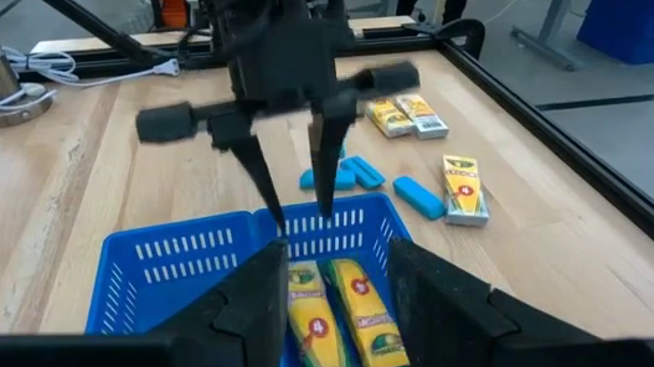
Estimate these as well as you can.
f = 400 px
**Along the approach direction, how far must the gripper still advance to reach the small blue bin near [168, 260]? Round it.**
7 in

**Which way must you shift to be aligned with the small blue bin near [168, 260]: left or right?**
left

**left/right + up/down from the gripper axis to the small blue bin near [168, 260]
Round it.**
5 in left, 5 in down

